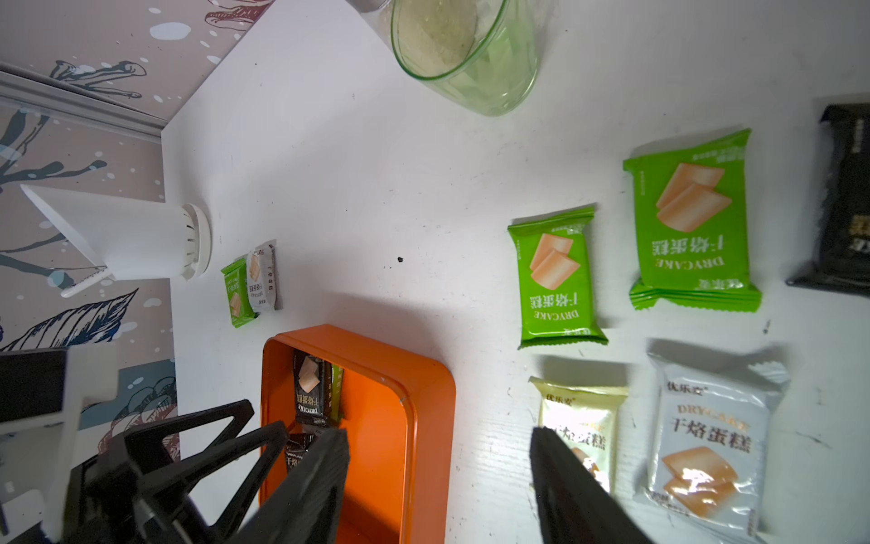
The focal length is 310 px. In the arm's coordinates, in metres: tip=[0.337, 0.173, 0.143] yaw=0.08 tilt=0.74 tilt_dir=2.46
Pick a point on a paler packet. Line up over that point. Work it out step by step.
Paler packet: at (578, 409)
Going straight down, the gripper lands at: (545, 354)
Error right in the image ~ 0.023 m
Error up in the image ~ -0.026 m
Image right, in the arm's axes = (cos(yaw), sin(yaw)) = (cos(0.08), sin(0.08)) = (0.997, 0.080)
Image up, in the arm's axes = (-sin(yaw), cos(yaw)) = (-0.080, 0.997)
Move = error right * image right + error up * image up = 0.023 * (0.997, 0.080) + (-0.026) * (-0.080, 0.997) = (0.025, -0.024) m
Target = tip + move = (0.337, 0.173) + (0.025, -0.024) = (0.362, 0.149) m
Distance to move = sqrt(0.025**2 + (-0.024)**2) = 0.035 m
Lined up before the move (within 0.02 m)? 0.035 >= 0.02, so no
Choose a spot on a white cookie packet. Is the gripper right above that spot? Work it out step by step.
White cookie packet: at (261, 257)
Going straight down, the gripper lands at: (545, 354)
Error right in the image ~ -0.337 m
Error up in the image ~ 0.068 m
Image right, in the arm's axes = (cos(yaw), sin(yaw)) = (cos(0.08), sin(0.08)) = (0.997, 0.080)
Image up, in the arm's axes = (-sin(yaw), cos(yaw)) = (-0.080, 0.997)
Move = error right * image right + error up * image up = -0.337 * (0.997, 0.080) + 0.068 * (-0.080, 0.997) = (-0.341, 0.041) m
Target = tip + move = (0.337, 0.173) + (-0.341, 0.041) = (-0.004, 0.214) m
Distance to move = sqrt((-0.341)**2 + 0.041**2) = 0.343 m
Lined up (within 0.02 m)? 0.343 >= 0.02, so no
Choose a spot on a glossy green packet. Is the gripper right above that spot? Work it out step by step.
Glossy green packet: at (548, 240)
Going straight down, the gripper lands at: (545, 354)
Error right in the image ~ 0.007 m
Error up in the image ~ 0.070 m
Image right, in the arm's axes = (cos(yaw), sin(yaw)) = (cos(0.08), sin(0.08)) = (0.997, 0.080)
Image up, in the arm's axes = (-sin(yaw), cos(yaw)) = (-0.080, 0.997)
Move = error right * image right + error up * image up = 0.007 * (0.997, 0.080) + 0.070 * (-0.080, 0.997) = (0.001, 0.070) m
Target = tip + move = (0.337, 0.173) + (0.001, 0.070) = (0.338, 0.243) m
Distance to move = sqrt(0.001**2 + 0.070**2) = 0.070 m
Lined up (within 0.02 m)? 0.070 >= 0.02, so no
